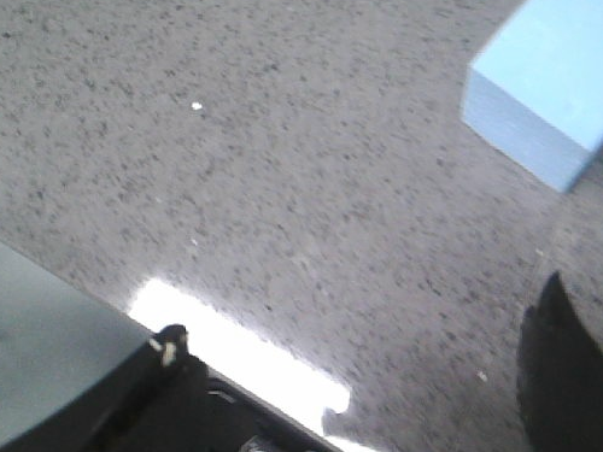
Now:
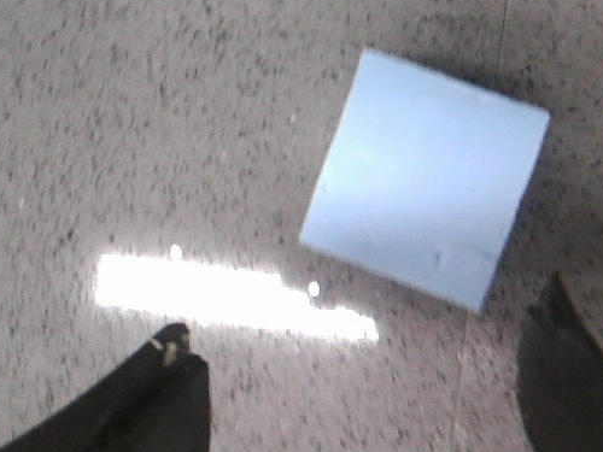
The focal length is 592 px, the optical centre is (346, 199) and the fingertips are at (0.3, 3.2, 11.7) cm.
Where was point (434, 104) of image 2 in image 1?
[599, 9]
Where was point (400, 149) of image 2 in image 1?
[565, 31]
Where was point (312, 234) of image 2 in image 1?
[484, 66]
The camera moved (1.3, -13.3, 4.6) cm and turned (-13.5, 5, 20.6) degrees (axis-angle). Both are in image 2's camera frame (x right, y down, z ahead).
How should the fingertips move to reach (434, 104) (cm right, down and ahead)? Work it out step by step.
Same point in image 1: (599, 9)
Lens distortion: small
Corrected for the turn = (599, 9) rotated by (13.5, -5, -20.6) degrees = (453, -229)
Shift in y = -229 - 104 = -333 px
Pixels from centre = -229 - 199 = -428 px
Depth = (focal length * move down - pixels from centre * move ahead) / shift = (592 * (-13.3) - (-428) * 4.6) / (-333) = (-7873.6 - (-1968.8)) / (-333) = -5904.8 / (-333) = 17.7 cm
Right of the camera = (x - centre x) * depth / focal length = (434 - 346) * 17.7 / 592 = 2.6 cm
Down from the camera = (y - centre y) * depth / focal length = (104 - 199) * 17.7 / 592 = -2.8 cm
From the fingertips = (right, down, depth) - fingertips = (2.6, -2.8, 17.7) - (0.3, 3.2, 11.7) = (2.3, -6.0, 6.0) cm
Would closing now pinch that exact spot? no
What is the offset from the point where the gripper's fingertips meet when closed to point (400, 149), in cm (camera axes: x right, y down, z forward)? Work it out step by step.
Same point in image 1: (565, 31)
Lens distortion: small
Corrected for the turn = (565, 31) rotated by (13.5, -5, -20.6) degrees = (425, -191)
Shift in y = -191 - 149 = -340 px
Pixels from centre = -191 - 199 = -390 px
Depth = (focal length * move down - pixels from centre * move ahead) / shift = (592 * (-13.3) - (-390) * 4.6) / (-340) = (-7873.6 - (-1794)) / (-340) = -6079.6 / (-340) = 17.9 cm
Right of the camera = (x - centre x) * depth / focal length = (400 - 346) * 17.9 / 592 = 1.6 cm
Down from the camera = (y - centre y) * depth / focal length = (149 - 199) * 17.9 / 592 = -1.5 cm
From the fingertips = (right, down, depth) - fingertips = (1.6, -1.5, 17.9) - (0.3, 3.2, 11.7) = (1.3, -4.7, 6.2) cm
Would closing now pinch that exact spot? no
